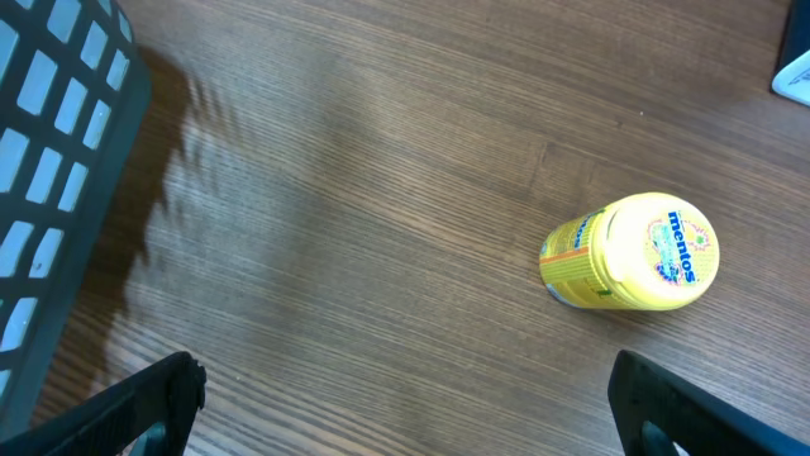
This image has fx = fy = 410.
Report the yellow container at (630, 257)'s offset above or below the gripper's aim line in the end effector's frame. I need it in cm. 2.1 centimeters down
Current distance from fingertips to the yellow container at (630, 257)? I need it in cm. 13.7 centimeters
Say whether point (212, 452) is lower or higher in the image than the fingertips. lower
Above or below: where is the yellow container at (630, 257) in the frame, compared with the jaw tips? above
